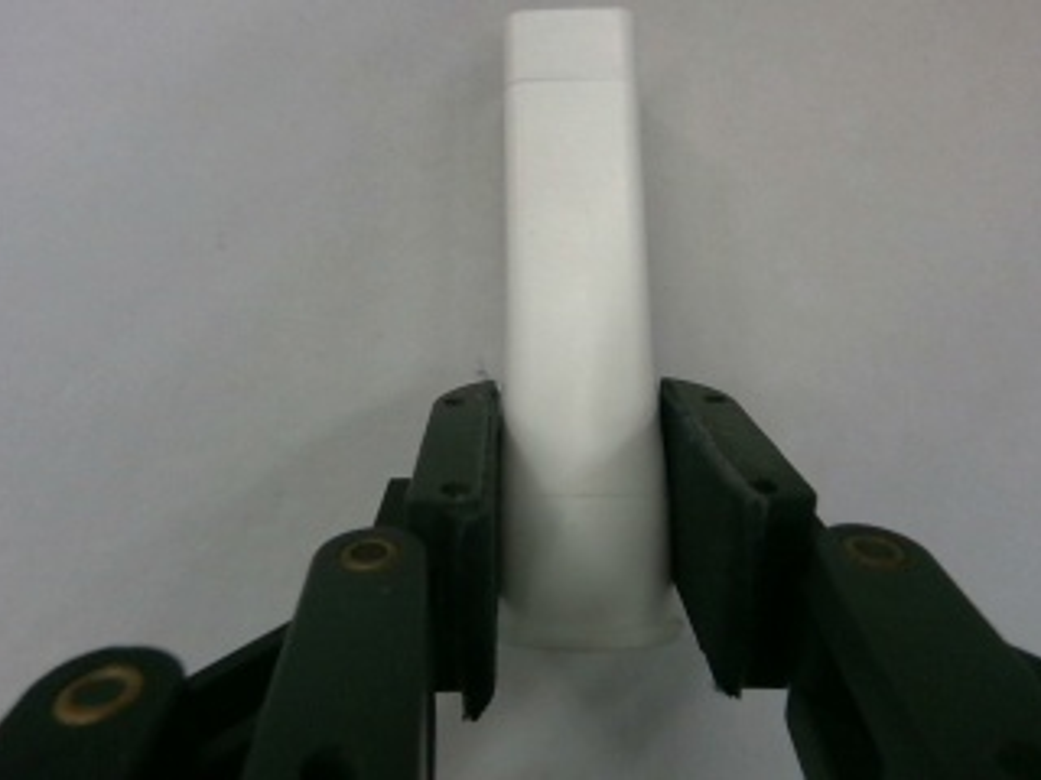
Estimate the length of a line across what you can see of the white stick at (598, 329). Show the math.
Real size ≈ 1.6 cm
Edges: (509, 329), (648, 329)
Apparent size = 648 - 509 = 139 px
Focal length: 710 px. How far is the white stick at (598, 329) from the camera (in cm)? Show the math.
Depth = focal length × real size / apparent size = 710 × 1.6 / 139 = 8.2 cm
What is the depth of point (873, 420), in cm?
11.4
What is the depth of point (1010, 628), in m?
0.109
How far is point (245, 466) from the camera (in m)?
0.111
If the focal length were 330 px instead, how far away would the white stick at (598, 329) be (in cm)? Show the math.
Depth = focal length × real size / apparent size = 330 × 1.6 / 139 = 3.8 cm
